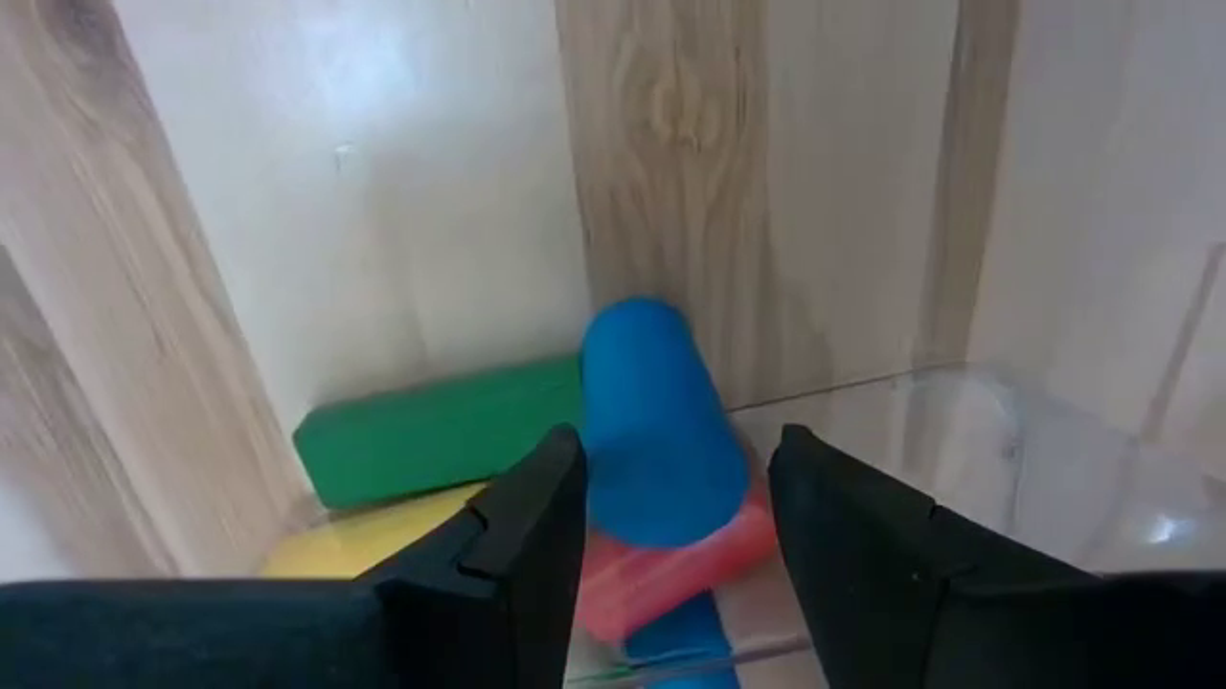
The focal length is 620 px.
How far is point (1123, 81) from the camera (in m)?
0.146
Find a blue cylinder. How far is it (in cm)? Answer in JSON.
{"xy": [665, 456], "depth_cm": 11.0}
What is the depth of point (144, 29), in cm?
12.2
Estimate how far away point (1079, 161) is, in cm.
15.4
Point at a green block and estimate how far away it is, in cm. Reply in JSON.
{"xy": [435, 437], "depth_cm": 15.4}
